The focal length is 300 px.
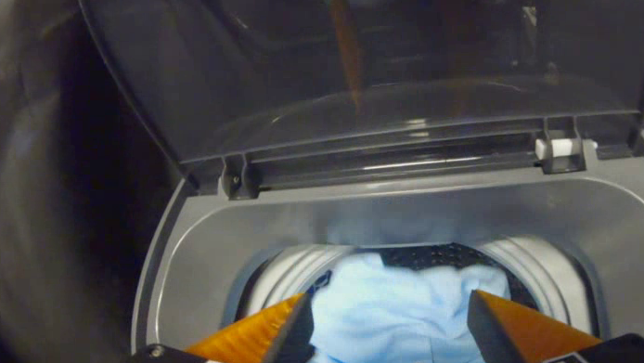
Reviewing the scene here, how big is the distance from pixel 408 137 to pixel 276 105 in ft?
0.33

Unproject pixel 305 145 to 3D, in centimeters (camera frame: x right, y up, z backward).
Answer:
(-1.4, 3.3, -24.2)

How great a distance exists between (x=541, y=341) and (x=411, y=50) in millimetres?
178

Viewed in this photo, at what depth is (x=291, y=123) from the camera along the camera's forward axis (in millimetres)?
228

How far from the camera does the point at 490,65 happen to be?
0.15 meters

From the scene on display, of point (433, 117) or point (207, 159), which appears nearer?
point (433, 117)

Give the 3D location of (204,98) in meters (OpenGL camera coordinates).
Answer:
(-0.098, 0.074, -0.225)

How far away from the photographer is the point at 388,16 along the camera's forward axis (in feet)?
0.47

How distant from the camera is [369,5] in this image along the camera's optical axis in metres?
0.14

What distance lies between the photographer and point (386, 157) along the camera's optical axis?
227 millimetres

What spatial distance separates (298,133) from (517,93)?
0.16 meters

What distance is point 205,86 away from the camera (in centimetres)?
21.4

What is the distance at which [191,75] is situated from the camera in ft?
0.68

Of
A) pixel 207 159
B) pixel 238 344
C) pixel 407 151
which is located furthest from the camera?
pixel 207 159

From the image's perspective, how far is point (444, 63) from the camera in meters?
0.16

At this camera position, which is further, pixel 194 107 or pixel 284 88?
pixel 194 107

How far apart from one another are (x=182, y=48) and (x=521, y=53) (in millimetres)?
230

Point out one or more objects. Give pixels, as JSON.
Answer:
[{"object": "pale blue shirt", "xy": [396, 339]}]
